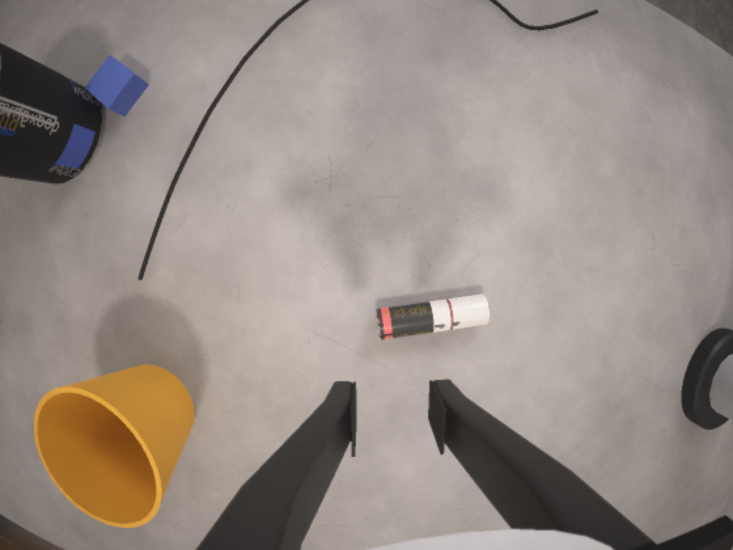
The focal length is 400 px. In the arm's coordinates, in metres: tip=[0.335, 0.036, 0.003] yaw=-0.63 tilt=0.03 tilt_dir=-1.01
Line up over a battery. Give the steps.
Battery: at (432, 316)
Spot straight below the gripper: (379, 340)
Error right in the picture ≈ 0.030 m
Error up in the picture ≈ 0.018 m
Picture right, in the arm's axes = (cos(yaw), sin(yaw)) = (cos(-0.63), sin(-0.63)) = (0.808, -0.589)
Picture up, in the arm's axes = (-sin(yaw), cos(yaw)) = (0.589, 0.808)
Move = error right * picture right + error up * picture up = 0.030 * (0.808, -0.589) + 0.018 * (0.589, 0.808) = (0.035, -0.003) m
Target = tip + move = (0.335, 0.036) + (0.035, -0.003) = (0.370, 0.033) m
Distance to move = sqrt(0.035^2 + (-0.003)^2) = 0.035 m
Lined up before moving (within 0.02 m)? 0.035 >= 0.02, so no
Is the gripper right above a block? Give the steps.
Block: at (117, 85)
Spot straight below the gripper: (379, 340)
Error right in the picture ≈ -0.165 m
Error up in the picture ≈ 0.167 m
Picture right, in the arm's axes = (cos(yaw), sin(yaw)) = (cos(-0.63), sin(-0.63)) = (0.808, -0.589)
Picture up, in the arm's axes = (-sin(yaw), cos(yaw)) = (0.589, 0.808)
Move = error right * picture right + error up * picture up = -0.165 * (0.808, -0.589) + 0.167 * (0.589, 0.808) = (-0.035, 0.232) m
Target = tip + move = (0.335, 0.036) + (-0.035, 0.232) = (0.300, 0.268) m
Distance to move = sqrt((-0.035)^2 + 0.232^2) = 0.235 m
Lined up (within 0.02 m)? 0.235 >= 0.02, so no
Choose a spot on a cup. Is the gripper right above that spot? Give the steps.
Cup: at (107, 447)
Spot straight below the gripper: (379, 340)
Error right in the picture ≈ -0.182 m
Error up in the picture ≈ -0.067 m
Picture right, in the arm's axes = (cos(yaw), sin(yaw)) = (cos(-0.63), sin(-0.63)) = (0.808, -0.589)
Picture up, in the arm's axes = (-sin(yaw), cos(yaw)) = (0.589, 0.808)
Move = error right * picture right + error up * picture up = -0.182 * (0.808, -0.589) + (-0.067) * (0.589, 0.808) = (-0.187, 0.053) m
Target = tip + move = (0.335, 0.036) + (-0.187, 0.053) = (0.148, 0.089) m
Distance to move = sqrt((-0.187)^2 + 0.053^2) = 0.194 m
Lined up (within 0.02 m)? 0.194 >= 0.02, so no
